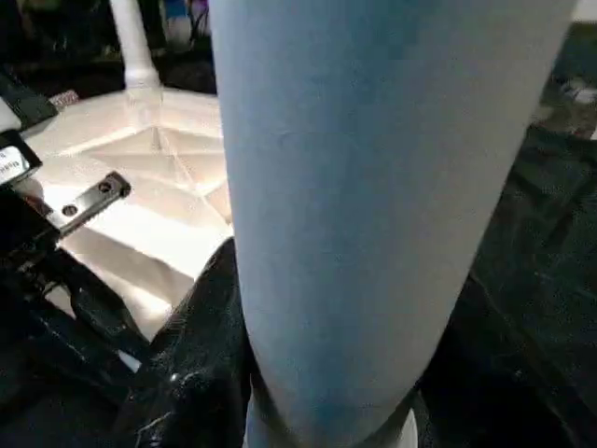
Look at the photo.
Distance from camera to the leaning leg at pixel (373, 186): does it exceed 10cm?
No

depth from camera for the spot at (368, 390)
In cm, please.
Somewhere near 6.8cm.

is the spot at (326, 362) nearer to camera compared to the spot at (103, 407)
Yes

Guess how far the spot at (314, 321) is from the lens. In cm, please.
Around 6.0cm.

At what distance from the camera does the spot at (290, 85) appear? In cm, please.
4.4cm, roughly.

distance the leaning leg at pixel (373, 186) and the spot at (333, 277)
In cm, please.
They're about 1.6cm apart.

